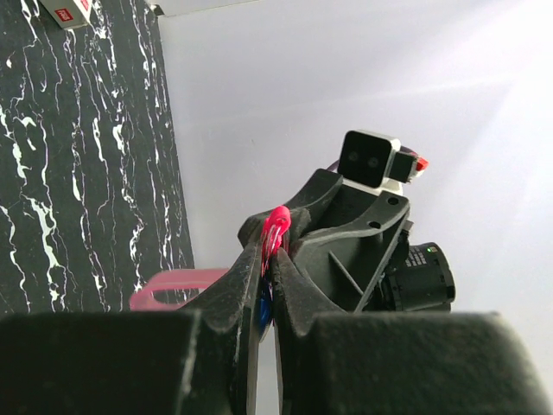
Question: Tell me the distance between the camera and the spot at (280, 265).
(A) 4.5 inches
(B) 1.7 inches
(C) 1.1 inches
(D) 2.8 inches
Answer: (A) 4.5 inches

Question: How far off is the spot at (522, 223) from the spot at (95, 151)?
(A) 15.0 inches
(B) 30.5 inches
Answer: (B) 30.5 inches

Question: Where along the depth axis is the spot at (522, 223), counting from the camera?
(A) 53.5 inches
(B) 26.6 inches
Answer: (B) 26.6 inches

